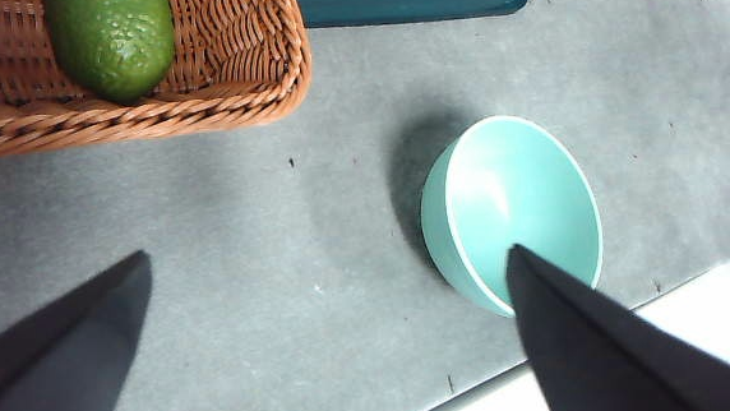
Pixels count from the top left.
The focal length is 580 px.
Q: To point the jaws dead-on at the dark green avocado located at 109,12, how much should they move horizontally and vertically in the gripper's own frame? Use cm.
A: 9.7 cm left; 2.9 cm up
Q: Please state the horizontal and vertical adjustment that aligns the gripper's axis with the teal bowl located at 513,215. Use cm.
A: 12.8 cm right; 13.3 cm down
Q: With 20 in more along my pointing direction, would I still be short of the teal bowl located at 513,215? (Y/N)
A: N
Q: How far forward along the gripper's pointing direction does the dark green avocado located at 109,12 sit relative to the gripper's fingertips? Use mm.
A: 147 mm
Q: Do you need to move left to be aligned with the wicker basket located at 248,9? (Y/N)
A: Y
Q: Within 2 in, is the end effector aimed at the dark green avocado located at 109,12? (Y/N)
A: N
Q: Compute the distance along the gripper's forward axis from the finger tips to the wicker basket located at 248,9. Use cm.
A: 20.3 cm
